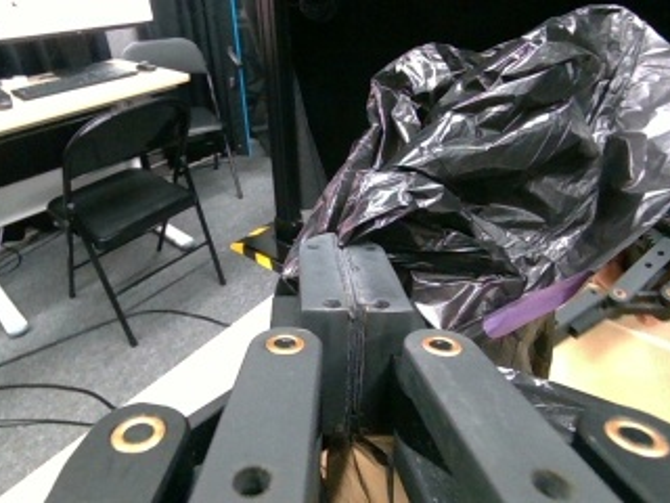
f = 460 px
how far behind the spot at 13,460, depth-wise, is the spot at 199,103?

1.31 meters

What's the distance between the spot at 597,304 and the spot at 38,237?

2.46 meters

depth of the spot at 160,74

1.74 meters

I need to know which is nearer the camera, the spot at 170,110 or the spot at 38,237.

the spot at 170,110

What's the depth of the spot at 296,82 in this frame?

1.72 meters

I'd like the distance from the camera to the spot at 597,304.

0.24 meters

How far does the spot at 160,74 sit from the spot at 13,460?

1.40 meters

